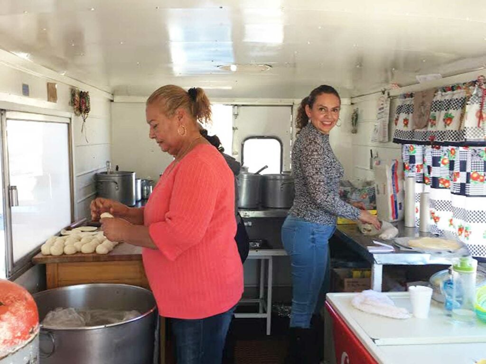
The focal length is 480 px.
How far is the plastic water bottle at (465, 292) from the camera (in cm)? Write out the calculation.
Edges: (465, 257), (462, 321)
True span ≈ 24.1 cm
Span in pixels = √((465 - 462)² + (321 - 257)²) = 64 px
Distance from the camera = focal length × true span / span in pixels = 480 × 24.1 / 64 = 180.8 cm
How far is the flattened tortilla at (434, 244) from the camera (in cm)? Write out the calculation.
Edges: (408, 241), (460, 245)
True span ≈ 27.2 cm
Span in pixels = √((460 - 408)² + (245 - 241)²) = 52 px
Distance from the camera = focal length × true span / span in pixels = 480 × 27.2 / 52 = 251.1 cm
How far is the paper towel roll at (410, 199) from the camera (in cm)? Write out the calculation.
Edges: (409, 177), (409, 227)
True span ≈ 31.6 cm
Span in pixels = 227 - 177 = 50 px
Distance from the camera = focal length × true span / span in pixels = 480 × 31.6 / 50 = 303.4 cm
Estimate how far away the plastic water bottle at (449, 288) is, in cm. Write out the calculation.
Edges: (450, 267), (449, 315)
True span ≈ 18.7 cm
Span in pixels = √((450 - 449)² + (315 - 267)²) = 48 px
Distance from the camera = focal length × true span / span in pixels = 480 × 18.7 / 48 = 187.0 cm
